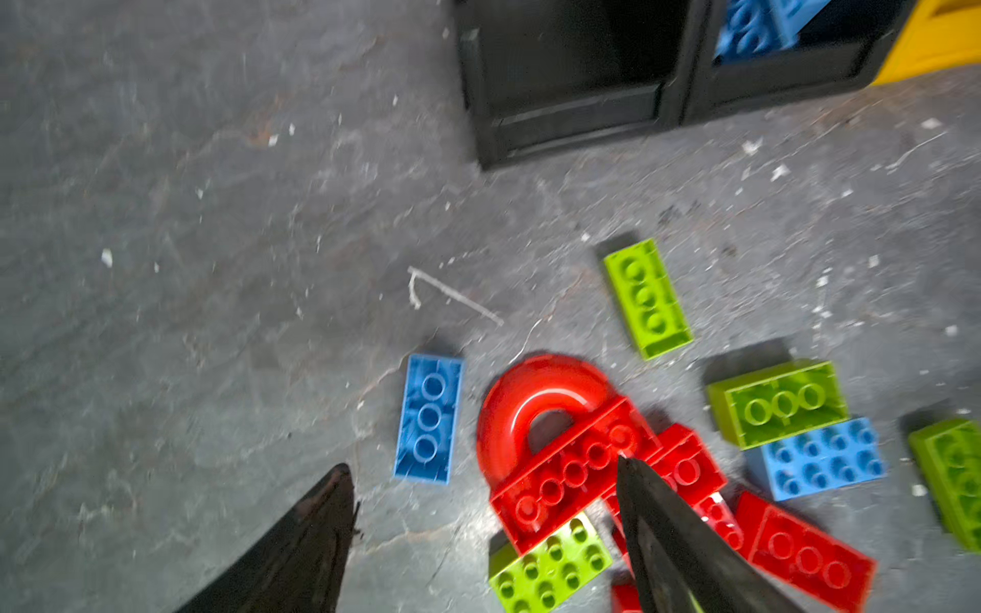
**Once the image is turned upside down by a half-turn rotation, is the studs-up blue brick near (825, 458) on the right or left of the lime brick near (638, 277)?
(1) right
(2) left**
2

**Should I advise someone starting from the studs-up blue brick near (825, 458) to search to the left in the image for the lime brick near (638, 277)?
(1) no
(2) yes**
2

